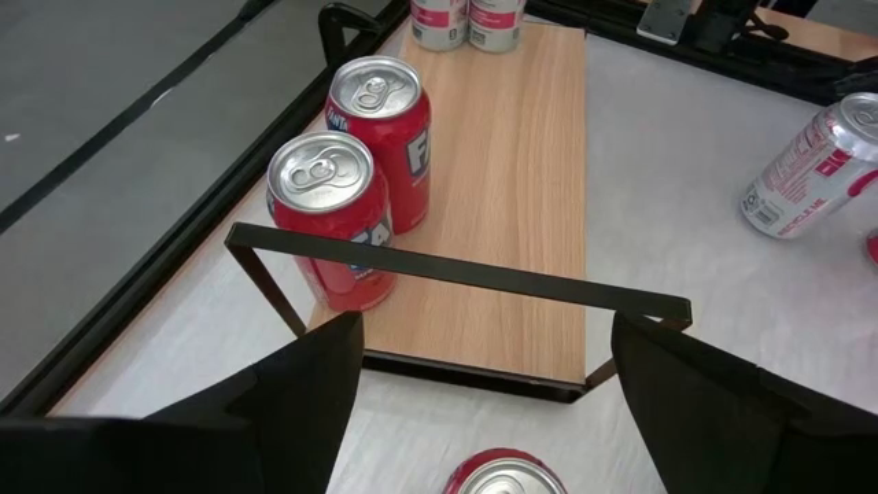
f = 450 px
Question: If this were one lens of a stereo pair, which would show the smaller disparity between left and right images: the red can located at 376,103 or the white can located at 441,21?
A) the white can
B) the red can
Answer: A) the white can

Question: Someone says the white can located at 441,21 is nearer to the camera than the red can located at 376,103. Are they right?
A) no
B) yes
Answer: A) no

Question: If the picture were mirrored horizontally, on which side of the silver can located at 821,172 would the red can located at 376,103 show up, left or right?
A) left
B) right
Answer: B) right

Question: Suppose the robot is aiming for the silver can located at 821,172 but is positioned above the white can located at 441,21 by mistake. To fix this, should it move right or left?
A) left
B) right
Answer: B) right

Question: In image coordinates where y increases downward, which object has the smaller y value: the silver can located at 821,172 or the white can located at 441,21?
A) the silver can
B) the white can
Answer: B) the white can

